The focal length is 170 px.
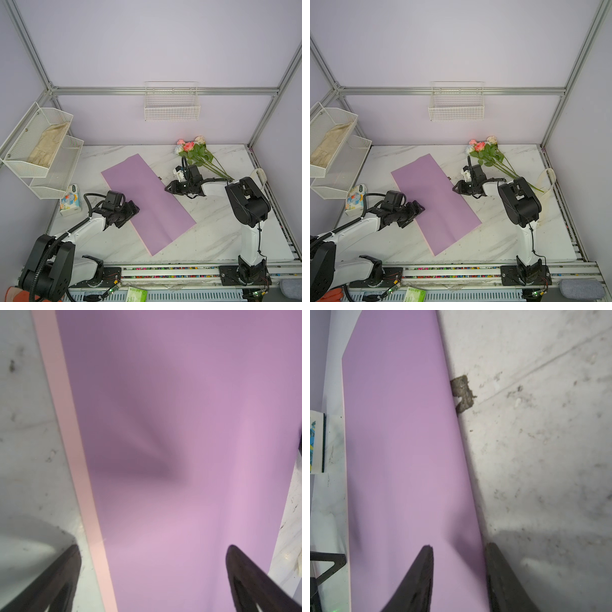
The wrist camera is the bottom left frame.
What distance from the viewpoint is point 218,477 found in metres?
0.147

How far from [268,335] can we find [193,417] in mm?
91

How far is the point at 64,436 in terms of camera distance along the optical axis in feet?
0.265

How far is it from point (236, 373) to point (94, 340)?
0.324ft

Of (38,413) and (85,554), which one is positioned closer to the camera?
(38,413)

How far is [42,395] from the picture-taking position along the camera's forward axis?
0.073 metres

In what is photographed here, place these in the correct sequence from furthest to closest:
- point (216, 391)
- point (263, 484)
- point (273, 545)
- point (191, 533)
point (273, 545) > point (263, 484) > point (191, 533) > point (216, 391)

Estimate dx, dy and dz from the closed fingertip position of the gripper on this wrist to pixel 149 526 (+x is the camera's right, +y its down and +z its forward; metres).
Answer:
(-0.003, -0.005, 0.029)

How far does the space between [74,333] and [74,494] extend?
0.228 ft

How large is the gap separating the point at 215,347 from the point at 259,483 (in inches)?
5.96

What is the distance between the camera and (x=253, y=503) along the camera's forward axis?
197mm

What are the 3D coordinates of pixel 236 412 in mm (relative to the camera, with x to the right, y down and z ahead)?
(68, -36, 134)

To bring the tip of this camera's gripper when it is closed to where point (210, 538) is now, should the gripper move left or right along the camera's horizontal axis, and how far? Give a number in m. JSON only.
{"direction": "right", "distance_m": 0.058}

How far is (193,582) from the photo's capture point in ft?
0.569

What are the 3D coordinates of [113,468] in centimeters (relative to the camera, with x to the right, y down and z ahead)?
(-2.1, 0.4, 9.8)

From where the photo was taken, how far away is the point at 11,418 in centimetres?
6.9

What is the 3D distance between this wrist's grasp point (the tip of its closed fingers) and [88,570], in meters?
0.044

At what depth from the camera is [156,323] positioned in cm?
8.6

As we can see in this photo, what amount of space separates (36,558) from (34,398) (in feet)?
0.240

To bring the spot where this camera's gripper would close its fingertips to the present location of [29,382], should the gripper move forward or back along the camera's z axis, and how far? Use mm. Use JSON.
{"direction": "back", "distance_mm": 25}

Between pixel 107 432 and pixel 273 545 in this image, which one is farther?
pixel 273 545

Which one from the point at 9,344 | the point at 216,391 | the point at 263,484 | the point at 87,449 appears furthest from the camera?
the point at 263,484

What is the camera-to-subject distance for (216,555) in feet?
0.604

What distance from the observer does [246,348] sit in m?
0.119

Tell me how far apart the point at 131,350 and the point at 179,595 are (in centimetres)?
19.6

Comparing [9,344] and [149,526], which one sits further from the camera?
[149,526]

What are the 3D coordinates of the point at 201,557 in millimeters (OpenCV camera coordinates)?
(51, 90, 169)
